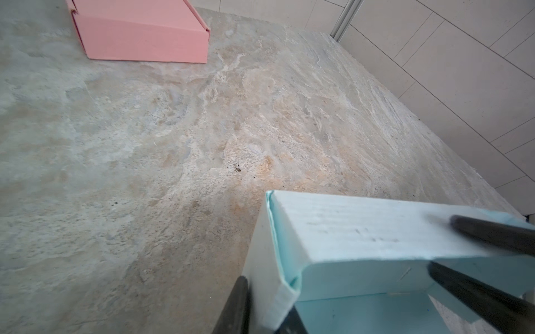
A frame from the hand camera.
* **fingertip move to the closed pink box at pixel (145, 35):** 5.4 in left, then 5.2 in up, then 8.8 in forward
